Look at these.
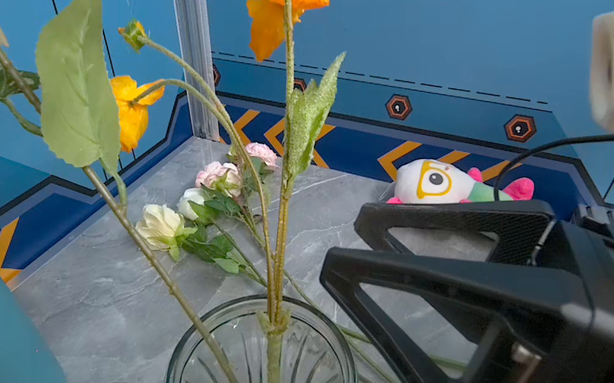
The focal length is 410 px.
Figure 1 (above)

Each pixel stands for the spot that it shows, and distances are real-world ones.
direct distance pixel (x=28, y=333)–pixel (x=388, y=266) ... 36.8 centimeters
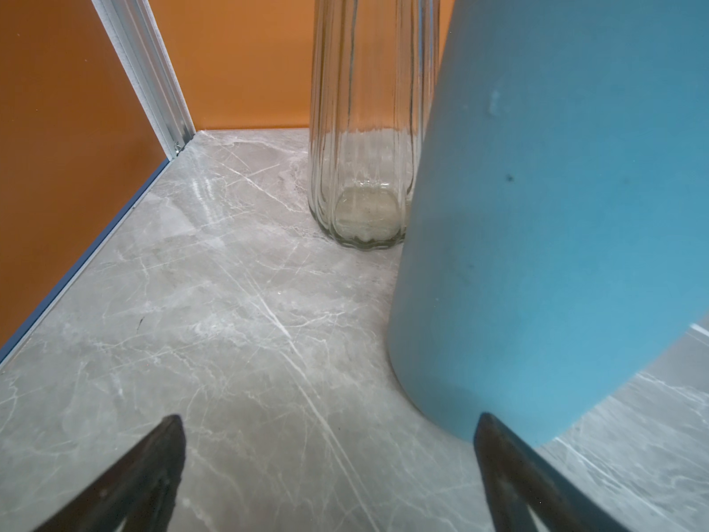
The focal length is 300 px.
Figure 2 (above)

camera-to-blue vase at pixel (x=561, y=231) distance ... 7.2 centimeters
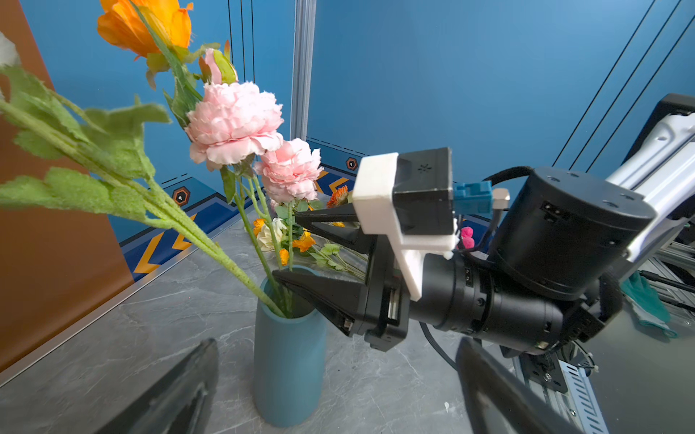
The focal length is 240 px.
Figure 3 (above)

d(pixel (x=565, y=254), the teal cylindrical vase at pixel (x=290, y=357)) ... 24.4 centimeters
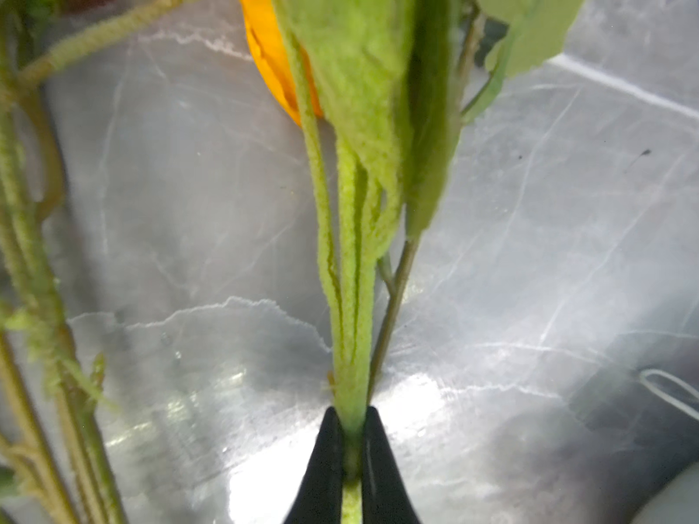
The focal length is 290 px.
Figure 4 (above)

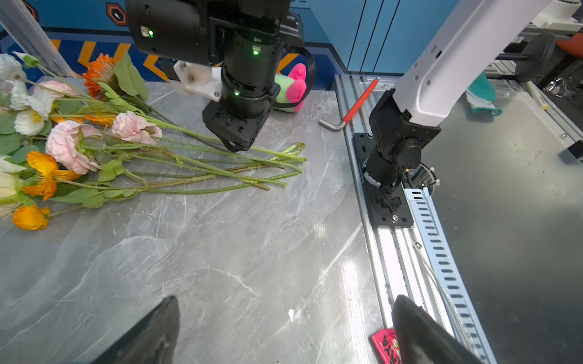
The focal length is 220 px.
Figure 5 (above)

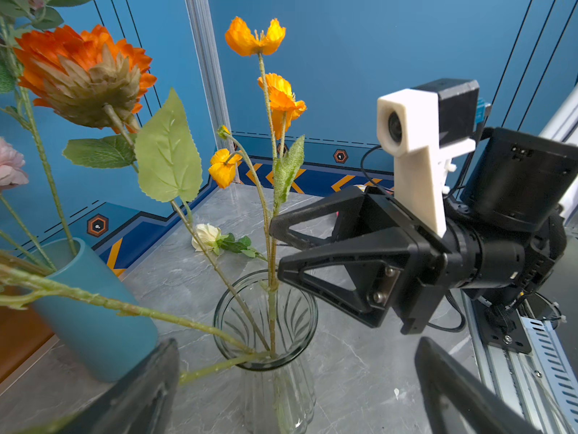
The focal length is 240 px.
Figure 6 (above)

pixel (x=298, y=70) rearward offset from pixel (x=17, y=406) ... 28.6 centimeters
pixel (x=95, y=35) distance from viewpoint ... 19.1 centimeters
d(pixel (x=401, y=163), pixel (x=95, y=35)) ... 24.9 centimeters
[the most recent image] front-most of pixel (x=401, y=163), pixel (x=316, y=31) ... Pixel (x=401, y=163)
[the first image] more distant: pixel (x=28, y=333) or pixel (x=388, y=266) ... Pixel (x=28, y=333)
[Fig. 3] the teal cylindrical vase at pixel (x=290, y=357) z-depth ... 25.4 centimeters
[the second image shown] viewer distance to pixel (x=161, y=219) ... 27.5 centimeters
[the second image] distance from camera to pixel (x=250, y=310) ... 20.8 centimeters
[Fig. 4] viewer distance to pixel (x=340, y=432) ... 8.3 centimeters
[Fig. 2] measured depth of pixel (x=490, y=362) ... 11.0 centimeters
